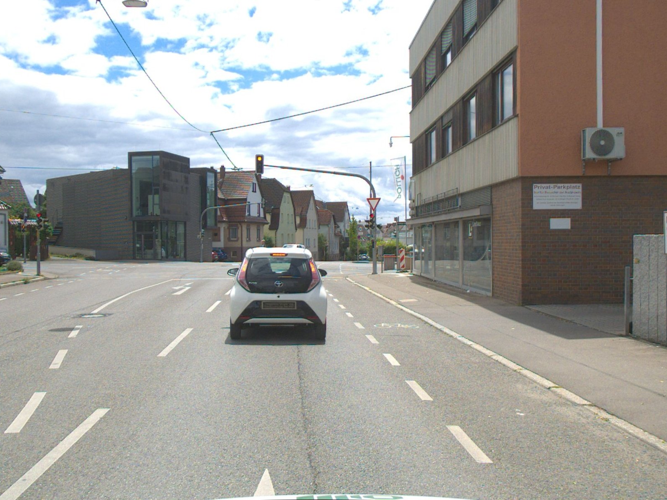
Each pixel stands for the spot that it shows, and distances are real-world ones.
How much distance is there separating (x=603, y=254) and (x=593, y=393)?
10230mm

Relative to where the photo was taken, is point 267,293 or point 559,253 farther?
point 559,253

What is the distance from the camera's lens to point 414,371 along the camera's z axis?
8518mm

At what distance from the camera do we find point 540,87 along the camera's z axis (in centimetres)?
1634

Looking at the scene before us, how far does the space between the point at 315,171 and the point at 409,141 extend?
632 centimetres

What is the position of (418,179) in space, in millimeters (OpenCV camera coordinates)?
(3861, -3053, 30642)

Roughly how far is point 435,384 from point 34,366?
508cm

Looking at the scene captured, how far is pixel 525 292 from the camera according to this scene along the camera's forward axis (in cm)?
1655

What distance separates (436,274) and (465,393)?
804 inches

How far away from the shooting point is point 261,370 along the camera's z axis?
8441 millimetres

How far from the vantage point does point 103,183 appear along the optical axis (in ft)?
211

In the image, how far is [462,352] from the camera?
33.7 feet

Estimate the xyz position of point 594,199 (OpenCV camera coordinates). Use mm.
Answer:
(6330, -1160, 16528)

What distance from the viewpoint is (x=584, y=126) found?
646 inches

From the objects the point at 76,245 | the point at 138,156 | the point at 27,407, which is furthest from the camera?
the point at 76,245

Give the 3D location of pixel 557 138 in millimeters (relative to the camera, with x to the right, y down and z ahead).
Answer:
(5276, -2516, 16045)

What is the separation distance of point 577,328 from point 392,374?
5726mm

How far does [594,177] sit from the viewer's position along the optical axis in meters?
16.5

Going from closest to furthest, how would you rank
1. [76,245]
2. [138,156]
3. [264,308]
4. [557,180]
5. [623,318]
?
[264,308] → [623,318] → [557,180] → [138,156] → [76,245]

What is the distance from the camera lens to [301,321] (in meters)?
10.5

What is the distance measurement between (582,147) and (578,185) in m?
0.96

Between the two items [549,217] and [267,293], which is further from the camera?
[549,217]

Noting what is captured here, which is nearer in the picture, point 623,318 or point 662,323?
point 662,323
